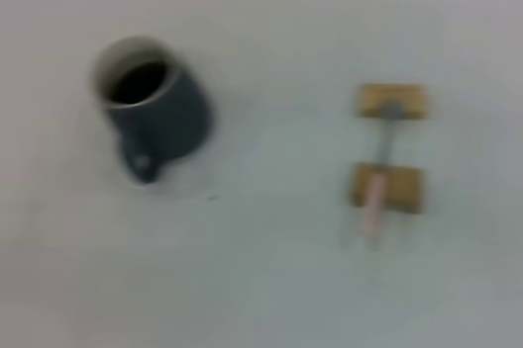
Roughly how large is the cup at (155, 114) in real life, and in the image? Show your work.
Actual size ≈ 11.5 cm
Opposite edges: (116, 44), (180, 157)
Size in pixels = √((180 - 116)² + (157 - 44)²) = 130 px
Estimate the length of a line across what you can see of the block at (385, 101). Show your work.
Actual size ≈ 6.6 cm
Opposite edges: (359, 101), (428, 101)
Size in pixels = 428 - 359 = 69 px
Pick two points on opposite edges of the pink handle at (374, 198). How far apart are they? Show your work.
Actual size ≈ 5.5 cm
Opposite edges: (370, 235), (378, 172)
Size in pixels = √((378 - 370)² + (235 - 172)²) = 64 px
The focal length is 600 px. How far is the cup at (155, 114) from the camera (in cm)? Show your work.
Distance = focal length × actual size / size in pixels = 600 × 11.5 / 130 = 53.1 cm
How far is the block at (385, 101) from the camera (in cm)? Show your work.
Distance = focal length × actual size / size in pixels = 600 × 6.6 / 69 = 57.4 cm
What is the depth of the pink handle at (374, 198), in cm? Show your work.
Distance = focal length × actual size / size in pixels = 600 × 5.5 / 64 = 51.6 cm
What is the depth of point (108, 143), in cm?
60.2
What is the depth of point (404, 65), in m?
0.598
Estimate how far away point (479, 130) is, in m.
0.558
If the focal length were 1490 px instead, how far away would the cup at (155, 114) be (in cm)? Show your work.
Distance = focal length × actual size / size in pixels = 1490 × 11.5 / 130 = 131.8 cm
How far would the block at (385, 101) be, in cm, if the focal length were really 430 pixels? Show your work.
Distance = focal length × actual size / size in pixels = 430 × 6.6 / 69 = 41.1 cm
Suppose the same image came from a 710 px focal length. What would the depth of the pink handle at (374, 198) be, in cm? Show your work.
Distance = focal length × actual size / size in pixels = 710 × 5.5 / 64 = 61.0 cm
